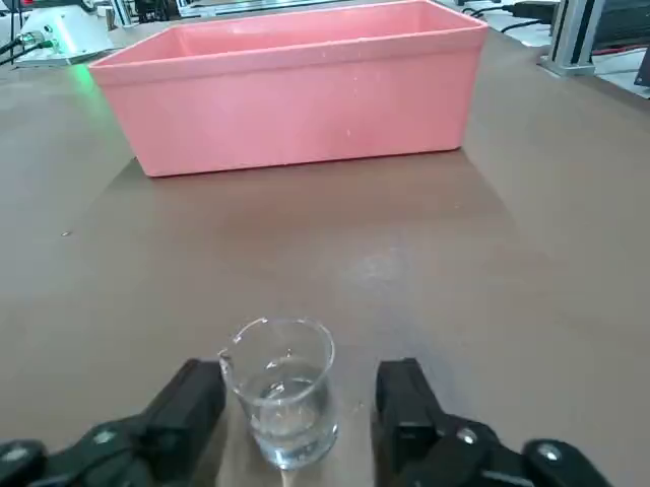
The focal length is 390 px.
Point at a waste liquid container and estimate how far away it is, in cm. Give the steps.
Pixel: (296, 81)
Endpoints: (110, 105), (476, 70)
Apparent span = √((476 − 110)² + (105 − 70)²) = 368 px
Real span ≈ 30.2 cm
Depth = focal length × real span ÷ apparent span = 390 × 30.2 ÷ 368 = 32.0 cm
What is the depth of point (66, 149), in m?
0.463
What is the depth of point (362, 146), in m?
0.357
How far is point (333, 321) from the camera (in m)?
0.209
